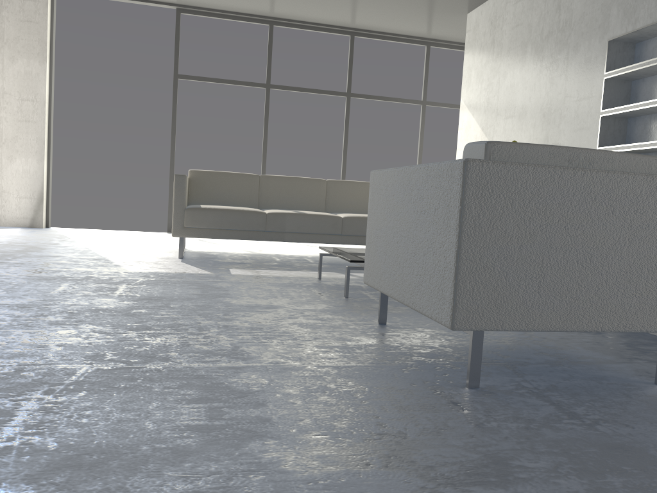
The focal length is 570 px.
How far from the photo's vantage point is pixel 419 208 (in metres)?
1.69

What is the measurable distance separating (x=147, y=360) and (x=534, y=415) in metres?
1.01

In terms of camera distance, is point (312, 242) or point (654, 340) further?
point (312, 242)

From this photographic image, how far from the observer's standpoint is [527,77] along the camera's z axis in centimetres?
479

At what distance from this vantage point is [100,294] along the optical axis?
8.10 feet

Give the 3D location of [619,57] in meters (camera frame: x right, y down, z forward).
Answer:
(1.98, -1.29, 3.87)

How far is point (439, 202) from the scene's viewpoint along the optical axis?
60.9 inches

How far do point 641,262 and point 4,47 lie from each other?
245 inches

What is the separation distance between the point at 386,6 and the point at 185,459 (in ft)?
18.6

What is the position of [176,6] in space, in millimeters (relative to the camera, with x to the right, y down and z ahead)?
(-1651, -2608, 6191)

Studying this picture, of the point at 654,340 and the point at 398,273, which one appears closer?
the point at 398,273

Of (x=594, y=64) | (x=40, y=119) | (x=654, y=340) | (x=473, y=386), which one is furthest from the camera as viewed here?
(x=40, y=119)

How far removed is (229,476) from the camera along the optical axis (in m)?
0.94

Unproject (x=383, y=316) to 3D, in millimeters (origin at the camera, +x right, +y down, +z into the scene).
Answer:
(215, 272, 2225)

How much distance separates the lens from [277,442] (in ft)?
3.56

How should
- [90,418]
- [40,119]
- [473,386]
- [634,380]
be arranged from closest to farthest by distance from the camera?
1. [90,418]
2. [473,386]
3. [634,380]
4. [40,119]

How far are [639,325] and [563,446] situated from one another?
0.60 meters

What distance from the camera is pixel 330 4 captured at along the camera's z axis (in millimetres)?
5904

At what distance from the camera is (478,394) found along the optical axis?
1446 mm

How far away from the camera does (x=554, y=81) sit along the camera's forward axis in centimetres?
442

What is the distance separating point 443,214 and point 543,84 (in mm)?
3552

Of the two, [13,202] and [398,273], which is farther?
[13,202]

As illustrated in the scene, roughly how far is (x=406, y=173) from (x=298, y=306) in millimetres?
924
